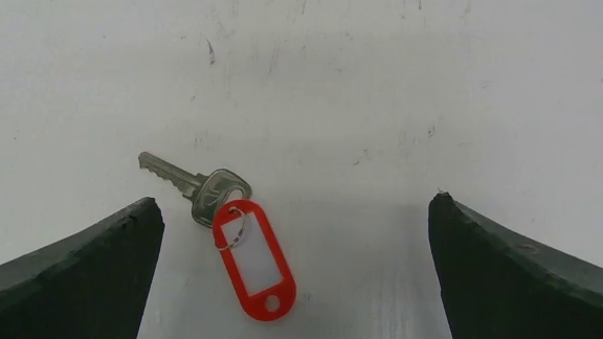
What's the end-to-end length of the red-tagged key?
4.8 centimetres
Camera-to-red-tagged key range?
17.0 centimetres
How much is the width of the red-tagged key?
2.1 centimetres
